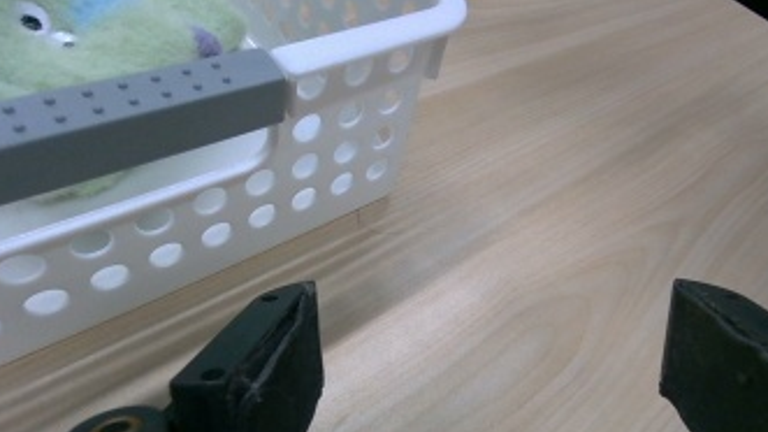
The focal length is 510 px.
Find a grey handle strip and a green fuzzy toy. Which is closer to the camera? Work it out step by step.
Grey handle strip: pixel (49, 140), depth: about 8.6 cm
Green fuzzy toy: pixel (47, 42), depth: about 15.0 cm
Comparison: 8.6 < 15.0
Answer: grey handle strip
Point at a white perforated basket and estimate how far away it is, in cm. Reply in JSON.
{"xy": [70, 261], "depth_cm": 12.4}
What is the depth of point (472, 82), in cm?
27.1
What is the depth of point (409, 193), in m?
0.21
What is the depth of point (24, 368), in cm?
13.8
